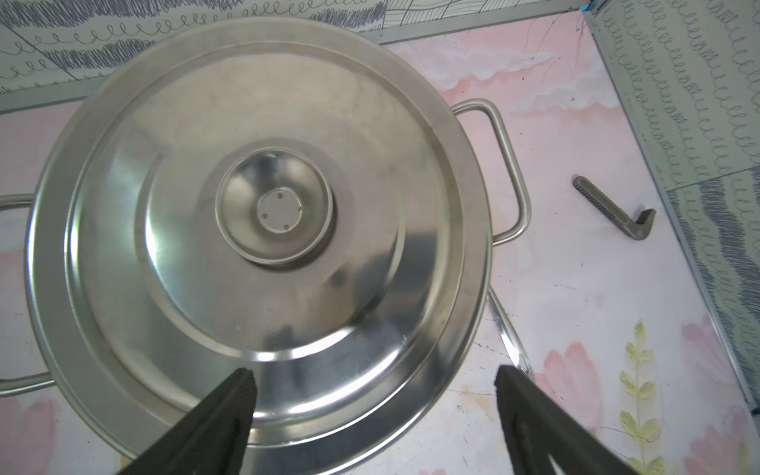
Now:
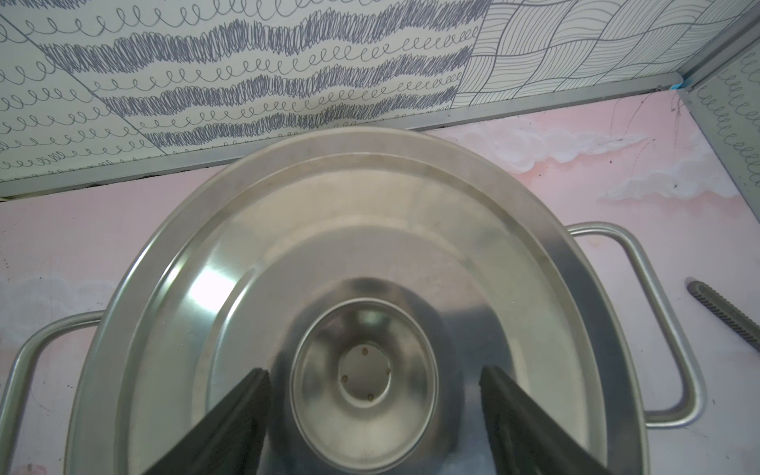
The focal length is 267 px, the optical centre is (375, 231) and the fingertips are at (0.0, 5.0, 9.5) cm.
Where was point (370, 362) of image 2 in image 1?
[284, 205]
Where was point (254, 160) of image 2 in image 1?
[167, 48]
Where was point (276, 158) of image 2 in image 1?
[188, 46]
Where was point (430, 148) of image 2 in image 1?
[335, 38]
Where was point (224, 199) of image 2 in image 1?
[140, 85]
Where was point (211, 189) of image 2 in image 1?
[125, 74]
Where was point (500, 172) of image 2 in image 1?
[397, 60]
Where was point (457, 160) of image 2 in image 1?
[360, 49]
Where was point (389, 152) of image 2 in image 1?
[298, 40]
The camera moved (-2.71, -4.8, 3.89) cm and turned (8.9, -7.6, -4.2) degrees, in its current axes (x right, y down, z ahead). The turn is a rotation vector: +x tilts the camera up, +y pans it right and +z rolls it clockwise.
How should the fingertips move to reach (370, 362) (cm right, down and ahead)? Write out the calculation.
In image 1: (284, 205)
Lens distortion: small, but non-square pixels can throw off triangulation
Depth by eye ≈ 11.6 cm
Right of the camera ≈ -0.2 cm
Down from the camera ≈ 5.4 cm
From the fingertips = (right, down, depth) - fingertips = (-0.2, 5.4, 11.6) - (0.0, 5.0, 9.5) = (-0.2, 0.4, 2.1) cm
Between the fingers? no
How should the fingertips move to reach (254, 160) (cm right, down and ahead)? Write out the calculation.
In image 1: (167, 48)
Lens distortion: small, but non-square pixels can throw off triangulation
Depth by eye ≈ 15.5 cm
Right of the camera ≈ -7.0 cm
Down from the camera ≈ -3.9 cm
From the fingertips = (right, down, depth) - fingertips = (-7.0, -3.9, 15.5) - (0.0, 5.0, 9.5) = (-7.0, -8.9, 6.0) cm
Between the fingers? no
